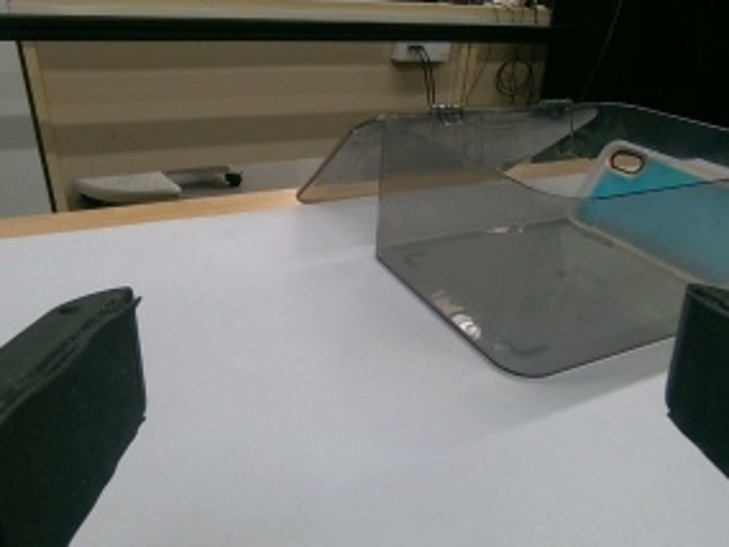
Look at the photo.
Depth order question: does the phone case near (686,218) come after point (239,540) going away from the camera?
Answer:
yes
Depth order question: does point (193,226) come after point (162,85) going away from the camera?
Answer:
no
Depth order question: does point (402,279) come after point (367,325) going away from the camera?
Answer:
yes
Depth order question: does point (239,129) come after point (507,282) going away from the camera?
Answer:
yes
Next, the distance between the phone case near (686,218) and point (367,325). A rough figure will do.
Answer:
0.17 m
What is the Euclidean distance between point (162,85) and point (193,226)? A rough figure will do.
Answer:
1.06 m
